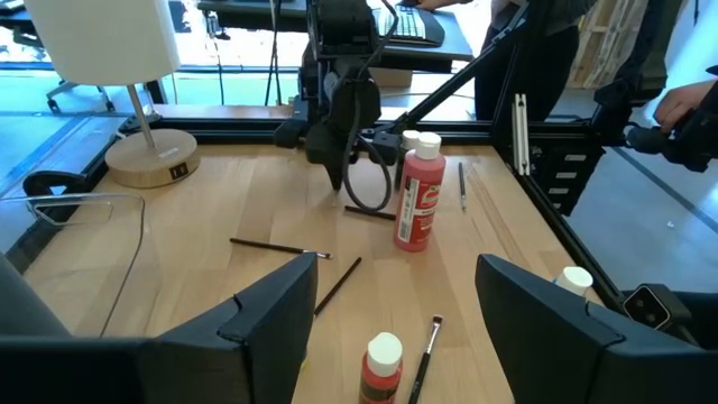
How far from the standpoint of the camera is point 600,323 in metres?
0.064

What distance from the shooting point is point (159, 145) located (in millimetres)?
614

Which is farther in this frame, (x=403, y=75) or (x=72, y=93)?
(x=72, y=93)

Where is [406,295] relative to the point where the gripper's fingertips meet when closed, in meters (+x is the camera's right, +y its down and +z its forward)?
(0.044, 0.091, 0.333)

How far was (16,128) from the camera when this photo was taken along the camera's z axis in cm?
232.2

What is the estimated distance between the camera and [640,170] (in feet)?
7.984

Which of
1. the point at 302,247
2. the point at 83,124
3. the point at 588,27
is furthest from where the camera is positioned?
the point at 588,27

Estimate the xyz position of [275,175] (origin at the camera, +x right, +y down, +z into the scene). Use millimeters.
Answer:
(-150, -52, 626)

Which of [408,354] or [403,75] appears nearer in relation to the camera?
[408,354]

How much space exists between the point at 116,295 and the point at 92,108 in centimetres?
287.2

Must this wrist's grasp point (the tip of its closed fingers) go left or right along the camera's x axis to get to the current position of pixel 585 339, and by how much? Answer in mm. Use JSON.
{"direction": "right", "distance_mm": 28}

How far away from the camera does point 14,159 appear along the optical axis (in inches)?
81.10

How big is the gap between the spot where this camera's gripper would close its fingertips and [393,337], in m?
0.199

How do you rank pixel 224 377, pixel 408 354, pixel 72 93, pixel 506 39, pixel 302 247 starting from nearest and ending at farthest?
pixel 224 377, pixel 408 354, pixel 302 247, pixel 506 39, pixel 72 93

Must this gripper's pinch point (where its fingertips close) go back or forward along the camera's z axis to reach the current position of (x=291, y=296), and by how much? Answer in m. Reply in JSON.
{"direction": "back", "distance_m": 0.030}

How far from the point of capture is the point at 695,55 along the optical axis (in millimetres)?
2677

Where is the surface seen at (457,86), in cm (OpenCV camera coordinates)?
(17.3, -21.7, 66.2)

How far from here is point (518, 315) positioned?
82 mm

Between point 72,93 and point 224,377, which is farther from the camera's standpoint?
point 72,93

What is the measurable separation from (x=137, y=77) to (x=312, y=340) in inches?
16.26

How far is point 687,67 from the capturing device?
107.50 inches

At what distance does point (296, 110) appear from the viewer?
75.8cm

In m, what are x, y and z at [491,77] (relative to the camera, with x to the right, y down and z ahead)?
(0.256, -0.252, 0.714)

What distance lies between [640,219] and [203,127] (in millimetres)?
2283

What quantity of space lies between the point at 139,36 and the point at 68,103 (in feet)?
9.470

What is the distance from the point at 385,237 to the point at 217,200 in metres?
0.269

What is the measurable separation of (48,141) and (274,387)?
2.919 metres
